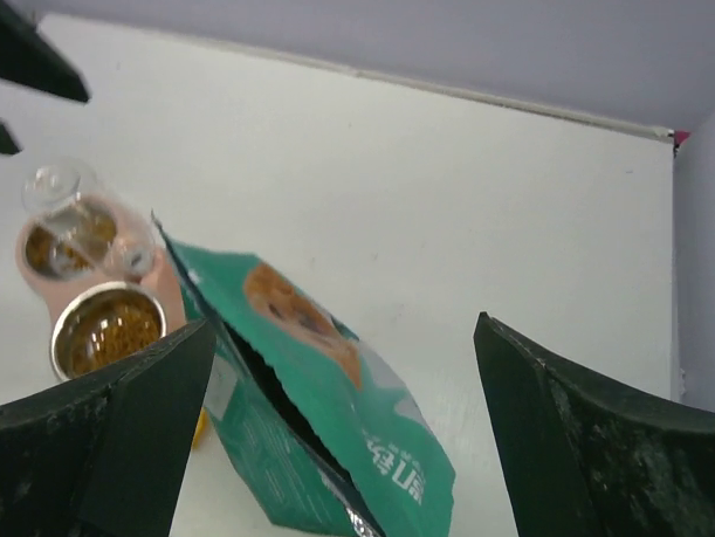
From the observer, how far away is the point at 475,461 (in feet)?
1.703

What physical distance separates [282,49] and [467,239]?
0.463 meters

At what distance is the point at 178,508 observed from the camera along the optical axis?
1.638ft

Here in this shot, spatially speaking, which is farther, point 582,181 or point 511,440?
point 582,181

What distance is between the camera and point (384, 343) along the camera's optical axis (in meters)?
0.576

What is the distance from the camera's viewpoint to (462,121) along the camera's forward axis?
72.3cm

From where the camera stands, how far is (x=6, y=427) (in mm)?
66

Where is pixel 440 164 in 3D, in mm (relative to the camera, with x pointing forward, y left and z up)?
(688, -125, 156)

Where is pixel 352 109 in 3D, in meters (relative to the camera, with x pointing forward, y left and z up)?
(0.733, 0.007, 0.254)

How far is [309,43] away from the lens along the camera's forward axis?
760 millimetres

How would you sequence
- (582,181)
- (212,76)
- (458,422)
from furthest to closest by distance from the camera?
1. (212,76)
2. (582,181)
3. (458,422)

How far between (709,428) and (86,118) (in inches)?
33.80

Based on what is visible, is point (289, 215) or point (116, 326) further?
point (289, 215)

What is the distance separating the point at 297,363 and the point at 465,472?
0.382 meters

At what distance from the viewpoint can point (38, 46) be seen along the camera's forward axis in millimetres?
188

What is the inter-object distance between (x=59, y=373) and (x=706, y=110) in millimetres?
938

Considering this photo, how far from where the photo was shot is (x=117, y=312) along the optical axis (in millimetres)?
570

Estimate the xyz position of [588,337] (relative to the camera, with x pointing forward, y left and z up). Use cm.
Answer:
(57.8, -29.4, -8.8)

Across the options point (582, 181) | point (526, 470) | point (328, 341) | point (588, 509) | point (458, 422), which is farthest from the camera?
point (582, 181)

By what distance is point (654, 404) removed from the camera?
0.082 meters

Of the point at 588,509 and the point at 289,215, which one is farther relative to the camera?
the point at 289,215

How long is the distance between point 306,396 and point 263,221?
47.7 cm
